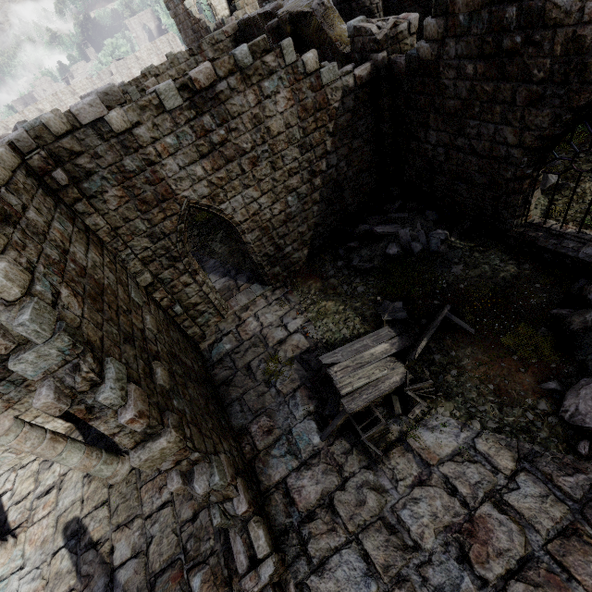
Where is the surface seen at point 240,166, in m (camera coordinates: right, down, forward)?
(-1.54, -3.59, 8.17)

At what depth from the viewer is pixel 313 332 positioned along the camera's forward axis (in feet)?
29.8

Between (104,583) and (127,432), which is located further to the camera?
(104,583)

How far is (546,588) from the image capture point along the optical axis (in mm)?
4398

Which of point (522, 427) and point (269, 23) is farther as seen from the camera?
point (269, 23)

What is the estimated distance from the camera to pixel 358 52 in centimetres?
859

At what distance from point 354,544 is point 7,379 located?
9858mm

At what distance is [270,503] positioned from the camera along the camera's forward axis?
253 inches

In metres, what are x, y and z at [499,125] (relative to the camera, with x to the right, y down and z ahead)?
(4.57, -3.82, 6.62)

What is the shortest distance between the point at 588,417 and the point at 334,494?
491 centimetres

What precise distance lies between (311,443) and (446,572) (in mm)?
3165

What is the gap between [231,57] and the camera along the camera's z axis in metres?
6.89

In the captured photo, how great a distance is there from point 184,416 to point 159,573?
3674 mm

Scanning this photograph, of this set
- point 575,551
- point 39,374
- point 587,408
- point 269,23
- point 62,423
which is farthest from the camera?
point 269,23

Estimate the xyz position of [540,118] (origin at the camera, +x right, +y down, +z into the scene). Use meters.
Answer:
(4.86, -3.52, 5.88)

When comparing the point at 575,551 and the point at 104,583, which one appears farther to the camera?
the point at 104,583

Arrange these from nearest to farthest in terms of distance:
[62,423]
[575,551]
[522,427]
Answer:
[575,551]
[522,427]
[62,423]

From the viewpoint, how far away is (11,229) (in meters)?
4.29

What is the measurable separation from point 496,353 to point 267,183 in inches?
294

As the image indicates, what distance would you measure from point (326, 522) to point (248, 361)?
15.1 ft

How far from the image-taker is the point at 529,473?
531cm

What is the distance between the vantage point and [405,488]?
5.78 metres

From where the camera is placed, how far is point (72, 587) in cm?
663
